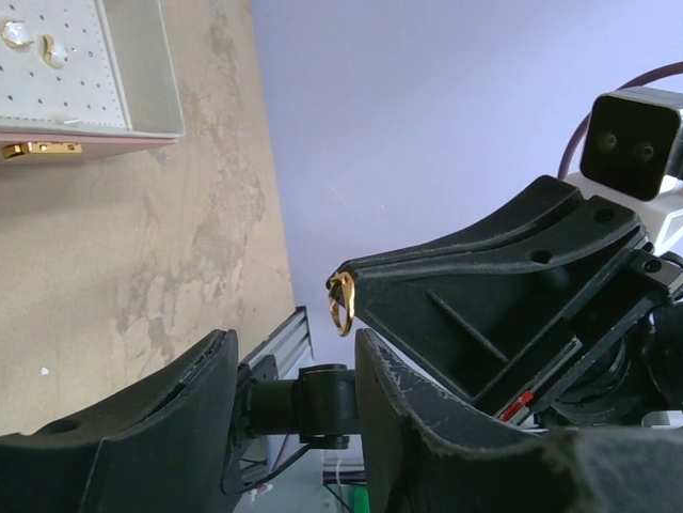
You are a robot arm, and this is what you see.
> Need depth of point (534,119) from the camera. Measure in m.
about 0.717 m
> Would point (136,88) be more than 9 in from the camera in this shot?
yep
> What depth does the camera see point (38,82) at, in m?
about 0.203 m
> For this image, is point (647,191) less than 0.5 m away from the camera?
yep
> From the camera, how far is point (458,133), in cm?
about 73.8 cm
